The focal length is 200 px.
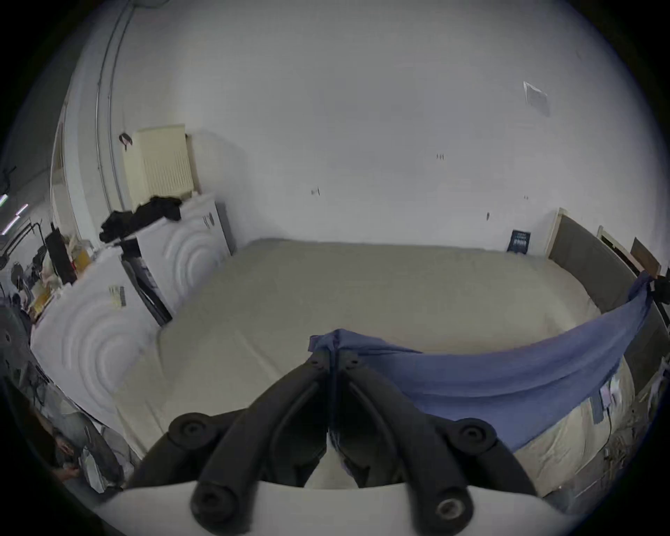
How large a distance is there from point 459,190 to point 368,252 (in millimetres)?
598

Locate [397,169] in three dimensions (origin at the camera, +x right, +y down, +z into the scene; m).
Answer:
(0.305, -0.493, 0.867)

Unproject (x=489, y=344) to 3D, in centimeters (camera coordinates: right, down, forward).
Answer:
(46.3, 22.8, 45.0)

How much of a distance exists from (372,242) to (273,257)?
0.55 m

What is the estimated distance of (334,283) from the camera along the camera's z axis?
2.481 feet

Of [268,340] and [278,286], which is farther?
[278,286]

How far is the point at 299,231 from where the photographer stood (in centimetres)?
115.5

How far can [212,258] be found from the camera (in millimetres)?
1007

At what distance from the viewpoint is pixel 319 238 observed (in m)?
1.16

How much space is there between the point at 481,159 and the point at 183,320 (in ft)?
5.07

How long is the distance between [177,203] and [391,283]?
1064mm

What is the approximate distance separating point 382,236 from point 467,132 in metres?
0.74

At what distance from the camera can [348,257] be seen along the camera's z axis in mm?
920

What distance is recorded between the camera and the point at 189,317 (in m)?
0.61

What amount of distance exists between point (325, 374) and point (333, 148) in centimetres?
101.2

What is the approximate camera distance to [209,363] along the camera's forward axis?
0.46m

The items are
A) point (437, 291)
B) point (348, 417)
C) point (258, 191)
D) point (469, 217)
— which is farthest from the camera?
point (258, 191)

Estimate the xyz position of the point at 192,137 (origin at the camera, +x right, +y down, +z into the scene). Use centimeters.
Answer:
(-93.5, -86.0, 87.9)

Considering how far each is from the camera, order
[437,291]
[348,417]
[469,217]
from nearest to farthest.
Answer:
[348,417], [437,291], [469,217]

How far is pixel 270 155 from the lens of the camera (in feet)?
3.03

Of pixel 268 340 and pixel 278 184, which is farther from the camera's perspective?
pixel 278 184

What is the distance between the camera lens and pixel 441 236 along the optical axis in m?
1.01

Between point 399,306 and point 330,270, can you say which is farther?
point 330,270
